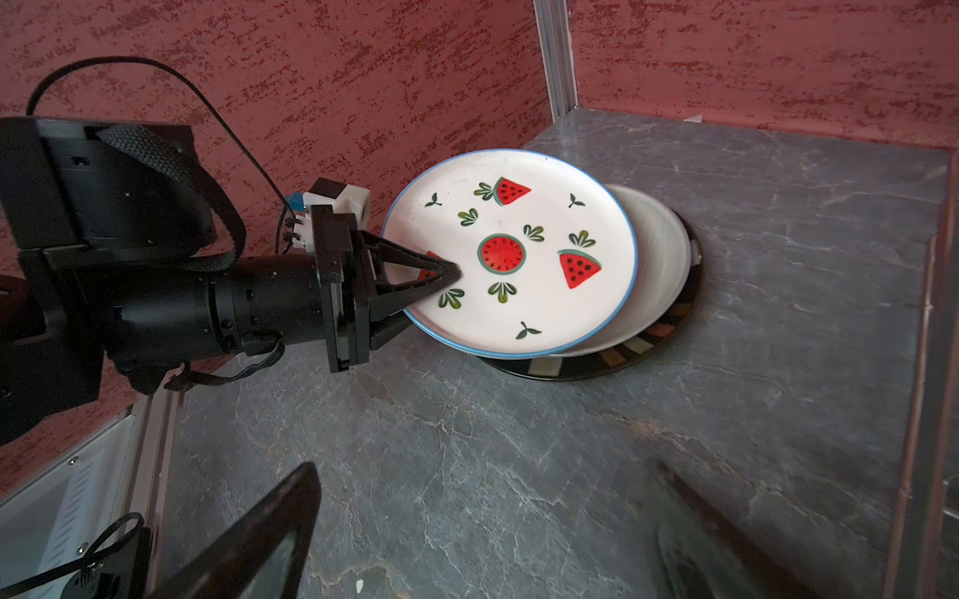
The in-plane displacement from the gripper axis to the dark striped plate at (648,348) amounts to 12.3 cm right and 5.0 cm down.
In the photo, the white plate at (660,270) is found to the right of the gripper.
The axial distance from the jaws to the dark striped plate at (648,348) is 12.8 cm.
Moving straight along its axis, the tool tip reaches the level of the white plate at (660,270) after 18.1 cm.
